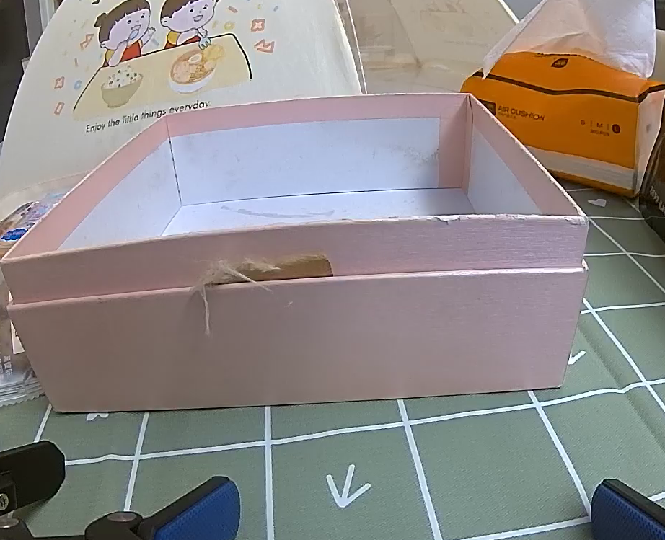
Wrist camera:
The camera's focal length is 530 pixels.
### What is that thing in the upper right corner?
An orange pack of tissues.

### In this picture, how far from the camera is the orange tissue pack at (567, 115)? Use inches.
Close to 13.1 inches.

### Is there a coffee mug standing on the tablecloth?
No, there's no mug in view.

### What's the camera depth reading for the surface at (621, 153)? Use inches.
Somewhere near 12.3 inches.

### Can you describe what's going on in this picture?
An open, empty pink cardboard box with a white interior sits on a green cloth with white grid lines and small arrows. Behind it are a pale panel with a cartoon of two children at a table and an orange tissue pack. Parts of a black and blue gripper show along the bottom edge.

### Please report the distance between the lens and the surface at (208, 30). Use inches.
Close to 15.9 inches.

